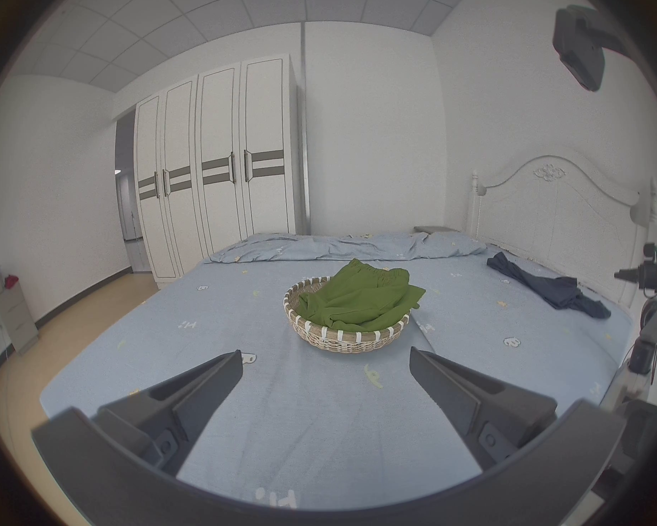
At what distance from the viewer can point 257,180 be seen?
1.26 m

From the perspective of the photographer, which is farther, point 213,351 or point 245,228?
point 245,228

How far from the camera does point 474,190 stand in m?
1.27

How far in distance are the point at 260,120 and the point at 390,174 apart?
1.31m

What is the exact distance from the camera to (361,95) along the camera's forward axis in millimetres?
1450

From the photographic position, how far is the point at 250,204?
1.31 metres

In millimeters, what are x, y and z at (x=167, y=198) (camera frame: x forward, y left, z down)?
(1248, 1412, -568)

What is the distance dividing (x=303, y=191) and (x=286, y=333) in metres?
1.61

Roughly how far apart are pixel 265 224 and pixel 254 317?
105.4 centimetres

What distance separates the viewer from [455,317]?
421mm

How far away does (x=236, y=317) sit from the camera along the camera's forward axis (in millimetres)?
458

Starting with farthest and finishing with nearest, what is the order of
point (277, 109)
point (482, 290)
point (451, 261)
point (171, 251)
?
point (171, 251) → point (277, 109) → point (451, 261) → point (482, 290)

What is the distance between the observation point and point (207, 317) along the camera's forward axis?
0.45 m

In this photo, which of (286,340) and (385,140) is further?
(385,140)

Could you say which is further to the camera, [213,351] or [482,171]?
[482,171]

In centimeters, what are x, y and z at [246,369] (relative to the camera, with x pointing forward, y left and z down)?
(30.0, 15.3, 20.0)

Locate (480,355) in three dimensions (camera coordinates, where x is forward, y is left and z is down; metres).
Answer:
(0.290, -0.313, 0.192)

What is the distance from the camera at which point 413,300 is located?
36.9 cm

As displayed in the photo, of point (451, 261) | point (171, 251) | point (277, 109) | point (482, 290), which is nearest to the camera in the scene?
point (482, 290)

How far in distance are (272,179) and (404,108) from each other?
5.192 ft

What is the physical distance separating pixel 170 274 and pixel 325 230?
166.2 cm

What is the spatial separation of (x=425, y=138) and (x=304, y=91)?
1.35 m

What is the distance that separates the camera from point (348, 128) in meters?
1.58
